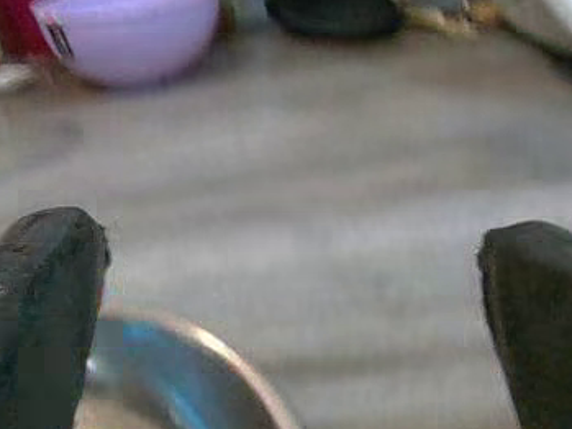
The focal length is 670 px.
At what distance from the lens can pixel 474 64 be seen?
0.433 meters

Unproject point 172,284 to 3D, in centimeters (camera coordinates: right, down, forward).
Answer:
(-4.1, 2.5, 24.0)

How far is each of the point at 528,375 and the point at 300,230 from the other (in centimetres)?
17.7

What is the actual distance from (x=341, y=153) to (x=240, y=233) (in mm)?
86

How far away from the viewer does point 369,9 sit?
506 mm

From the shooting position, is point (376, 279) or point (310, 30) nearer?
point (376, 279)

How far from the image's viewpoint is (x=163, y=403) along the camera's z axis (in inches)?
6.96

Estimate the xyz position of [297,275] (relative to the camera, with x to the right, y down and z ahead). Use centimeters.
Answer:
(0.4, 2.2, 23.9)

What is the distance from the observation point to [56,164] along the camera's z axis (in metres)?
0.352

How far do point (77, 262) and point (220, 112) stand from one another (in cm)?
32.1

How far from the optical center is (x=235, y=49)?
526 millimetres

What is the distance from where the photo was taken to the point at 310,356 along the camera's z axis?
0.199m

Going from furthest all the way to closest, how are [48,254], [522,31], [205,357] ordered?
1. [522,31]
2. [205,357]
3. [48,254]

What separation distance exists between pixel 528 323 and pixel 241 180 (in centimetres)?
22.8

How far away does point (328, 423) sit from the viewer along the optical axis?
0.174 meters

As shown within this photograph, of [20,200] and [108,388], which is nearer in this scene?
[108,388]

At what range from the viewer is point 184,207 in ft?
0.962

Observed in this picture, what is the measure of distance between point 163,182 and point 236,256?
83mm

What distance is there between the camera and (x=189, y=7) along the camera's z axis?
43.5cm

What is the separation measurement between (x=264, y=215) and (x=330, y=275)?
0.178 ft

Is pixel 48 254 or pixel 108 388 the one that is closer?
pixel 48 254

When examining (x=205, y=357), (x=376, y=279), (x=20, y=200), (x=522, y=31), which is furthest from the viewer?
(x=522, y=31)

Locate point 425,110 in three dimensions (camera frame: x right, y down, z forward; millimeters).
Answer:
(75, -57, 369)
